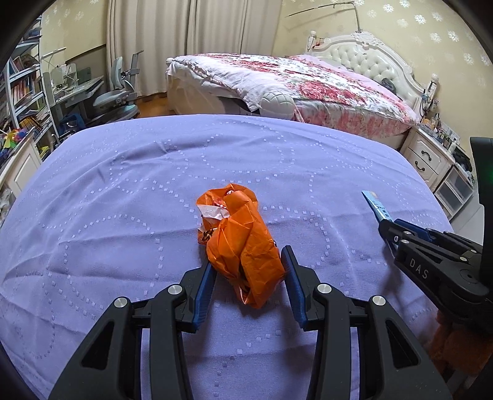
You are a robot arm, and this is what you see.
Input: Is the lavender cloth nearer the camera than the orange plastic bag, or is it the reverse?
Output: The orange plastic bag
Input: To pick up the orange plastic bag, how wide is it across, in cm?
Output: 3.6 centimetres
